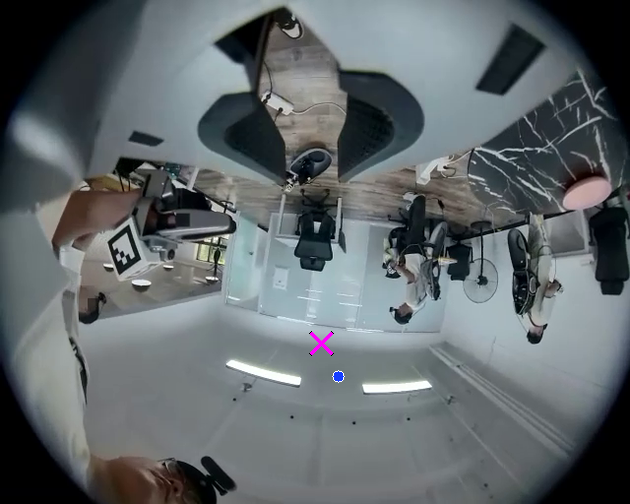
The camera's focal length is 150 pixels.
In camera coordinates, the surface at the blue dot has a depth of 2.7 m.
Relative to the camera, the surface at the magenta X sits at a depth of 2.9 m.
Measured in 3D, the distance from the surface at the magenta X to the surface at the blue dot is 0.9 m.
